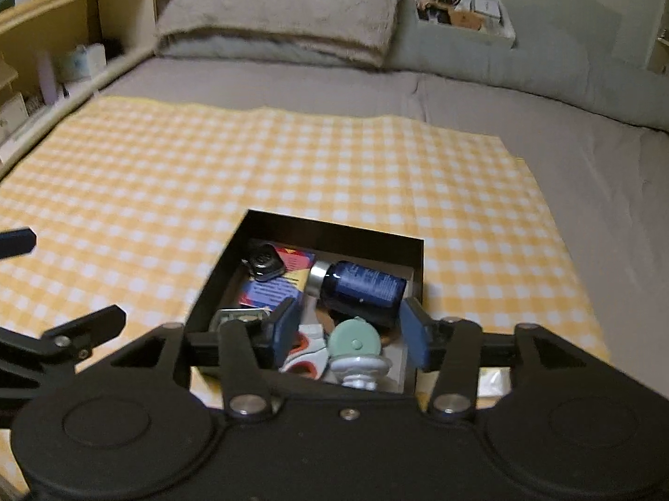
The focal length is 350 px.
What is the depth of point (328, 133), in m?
0.643
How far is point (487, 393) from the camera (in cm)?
28.5
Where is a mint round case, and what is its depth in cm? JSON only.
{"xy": [354, 336], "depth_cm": 31.3}
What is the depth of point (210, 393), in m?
0.273
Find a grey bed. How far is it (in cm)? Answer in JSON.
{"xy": [625, 221], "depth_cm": 53.0}
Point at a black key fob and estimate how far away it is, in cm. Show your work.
Position in the image: (263, 260)
Endpoints: (248, 270), (278, 253)
Size in the image = √((278 − 248)² + (270 − 253)²) = 34 px
Physical size ≈ 3.7 cm
Distance = focal length × physical size / size in the image = 350 × 3.7 / 34 = 38.1 cm
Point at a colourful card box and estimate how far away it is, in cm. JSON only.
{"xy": [271, 291], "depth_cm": 35.3}
